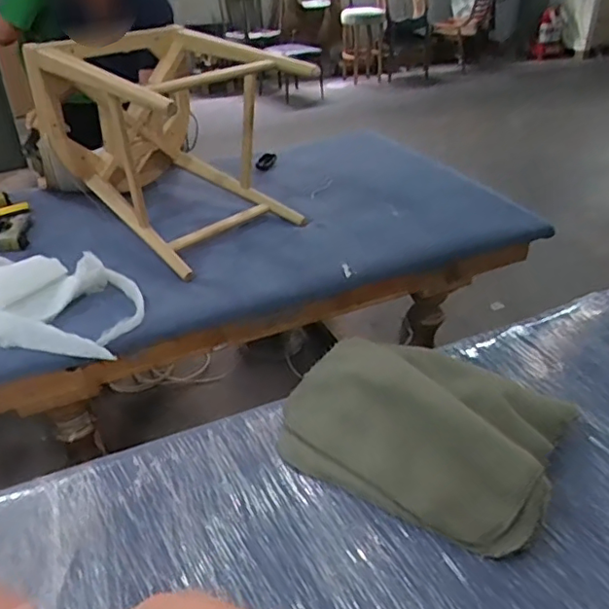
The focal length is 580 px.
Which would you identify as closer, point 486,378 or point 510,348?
point 486,378

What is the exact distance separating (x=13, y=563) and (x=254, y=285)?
0.768 meters

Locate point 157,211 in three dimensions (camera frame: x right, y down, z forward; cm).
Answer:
(-47.5, -29.9, 185.5)

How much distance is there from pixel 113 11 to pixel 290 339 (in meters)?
1.300

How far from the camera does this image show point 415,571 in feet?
2.963

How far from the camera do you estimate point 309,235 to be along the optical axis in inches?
61.69

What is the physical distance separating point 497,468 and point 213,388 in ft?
4.298

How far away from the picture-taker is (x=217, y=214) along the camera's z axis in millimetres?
1819

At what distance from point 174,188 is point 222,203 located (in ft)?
0.594

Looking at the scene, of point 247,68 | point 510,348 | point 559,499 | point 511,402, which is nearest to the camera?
point 559,499

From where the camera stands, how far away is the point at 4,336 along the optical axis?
46.65 inches

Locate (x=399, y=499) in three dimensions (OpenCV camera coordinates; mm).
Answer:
(164, 338, 998)

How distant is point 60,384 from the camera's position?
1235 mm

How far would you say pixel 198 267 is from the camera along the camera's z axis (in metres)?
1.441

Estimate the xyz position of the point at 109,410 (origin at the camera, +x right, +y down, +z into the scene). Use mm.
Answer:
(-722, 391, 2132)

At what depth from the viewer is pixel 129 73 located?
5.746 feet

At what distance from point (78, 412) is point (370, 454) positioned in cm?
71.0

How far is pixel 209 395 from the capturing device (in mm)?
2108

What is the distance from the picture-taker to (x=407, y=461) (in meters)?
1.028

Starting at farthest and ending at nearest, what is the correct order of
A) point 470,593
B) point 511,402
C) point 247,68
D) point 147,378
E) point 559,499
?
point 147,378
point 247,68
point 511,402
point 559,499
point 470,593

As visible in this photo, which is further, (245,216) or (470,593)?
(245,216)

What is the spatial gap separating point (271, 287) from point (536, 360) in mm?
648

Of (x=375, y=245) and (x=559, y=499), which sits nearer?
(x=559, y=499)
